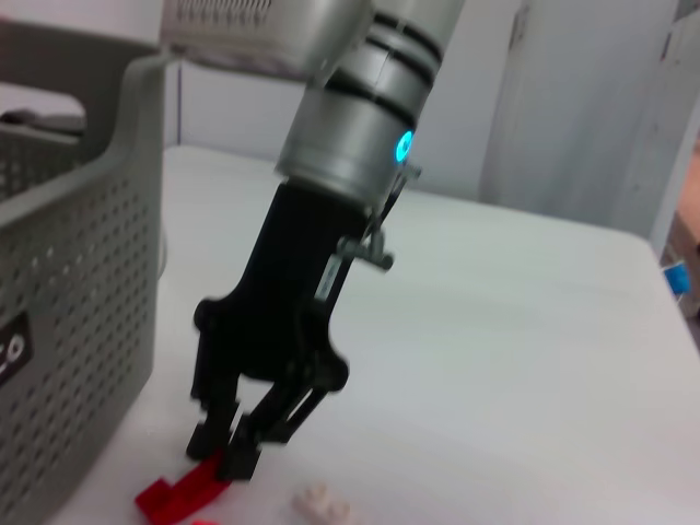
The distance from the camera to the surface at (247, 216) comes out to 68.8 centimetres.
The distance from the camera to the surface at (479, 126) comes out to 82.5 centimetres.
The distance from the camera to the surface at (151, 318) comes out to 37.4 centimetres.
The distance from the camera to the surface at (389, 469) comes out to 35.8 centimetres.
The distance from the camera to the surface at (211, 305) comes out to 31.2 centimetres.
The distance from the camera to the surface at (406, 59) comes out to 29.7 centimetres.
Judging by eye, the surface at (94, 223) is 28.5 centimetres from the camera.
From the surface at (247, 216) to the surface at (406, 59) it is 41.2 centimetres.
